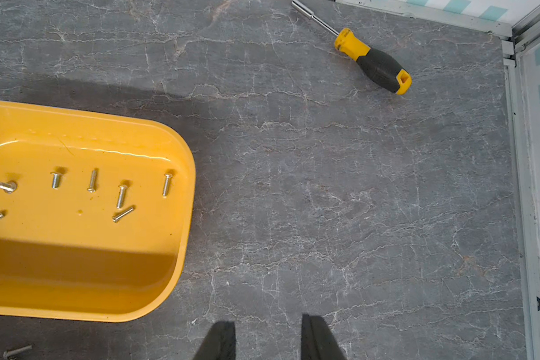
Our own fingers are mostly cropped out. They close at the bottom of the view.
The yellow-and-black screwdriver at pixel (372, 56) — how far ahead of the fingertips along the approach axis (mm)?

approx. 342 mm

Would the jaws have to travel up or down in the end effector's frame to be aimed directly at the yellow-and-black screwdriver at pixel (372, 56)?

up

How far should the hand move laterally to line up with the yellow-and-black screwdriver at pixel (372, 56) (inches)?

5.1 in to the right

